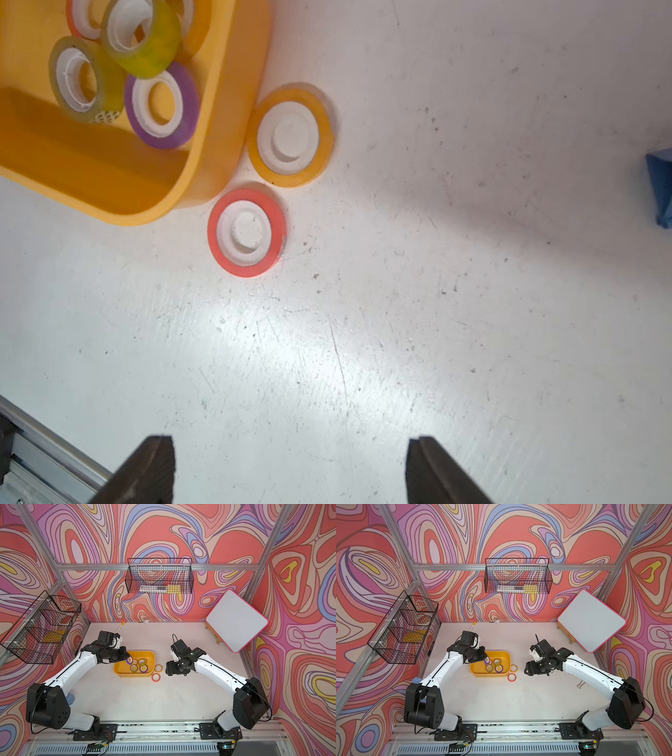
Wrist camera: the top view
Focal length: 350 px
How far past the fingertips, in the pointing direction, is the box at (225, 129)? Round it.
Approx. 14 cm
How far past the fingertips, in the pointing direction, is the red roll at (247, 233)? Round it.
Approx. 15 cm
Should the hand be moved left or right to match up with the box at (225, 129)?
Left
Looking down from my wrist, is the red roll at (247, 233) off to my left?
Yep
